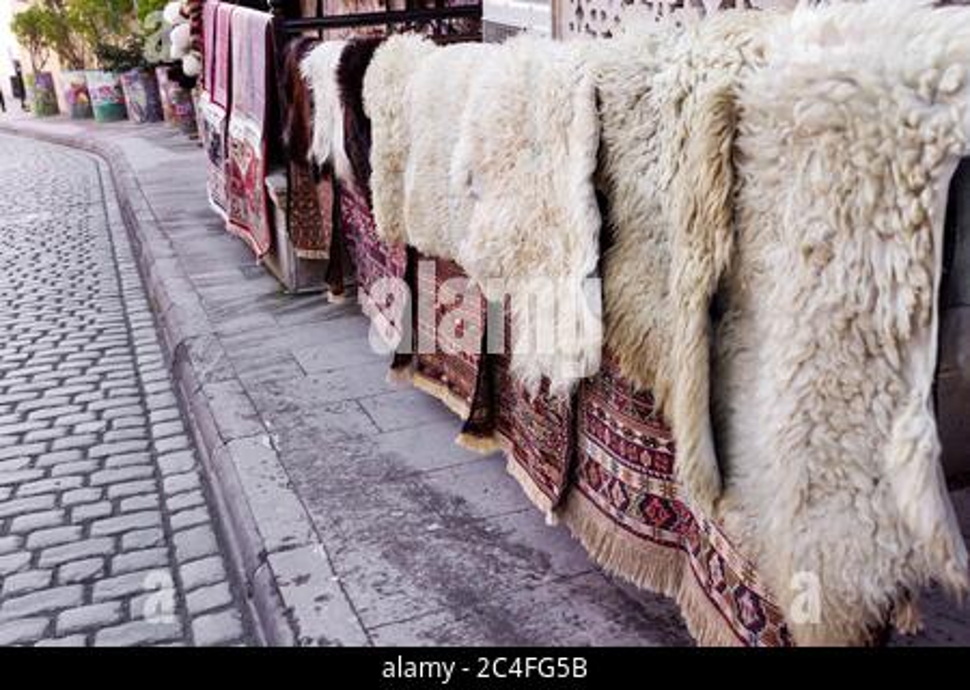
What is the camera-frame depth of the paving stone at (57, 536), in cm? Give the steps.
Opposite edges: (26, 542), (81, 531)
Actual size parallel to the image plane ≈ 23.1 cm
Size in pixels = √((81 − 26)² + (542 − 531)²) = 56 px
Focal length ≈ 930 px
Depth = focal length × actual size / size in pixels = 930 × 23.1 / 56 = 383.6 cm
